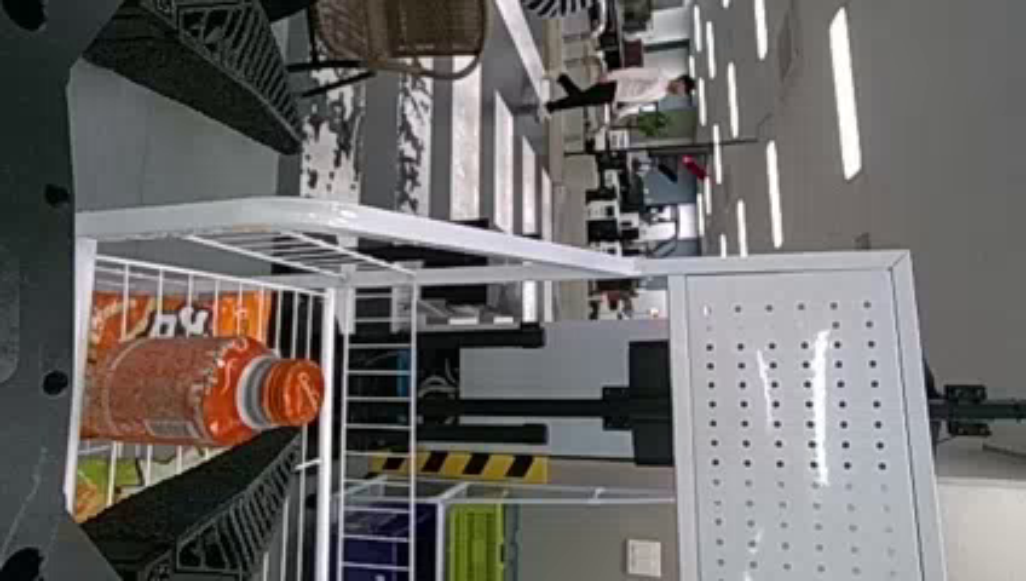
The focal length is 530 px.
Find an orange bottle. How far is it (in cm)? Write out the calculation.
Position in the image: (182, 390)
Endpoints: (85, 392), (323, 392)
Size in pixels = 323 − 85 = 238 px
Actual size ≈ 13.5 cm
Depth = focal length × actual size / size in pixels = 530 × 13.5 / 238 = 30.1 cm
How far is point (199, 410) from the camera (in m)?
0.28
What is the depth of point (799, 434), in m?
0.42
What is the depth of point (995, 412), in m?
1.11
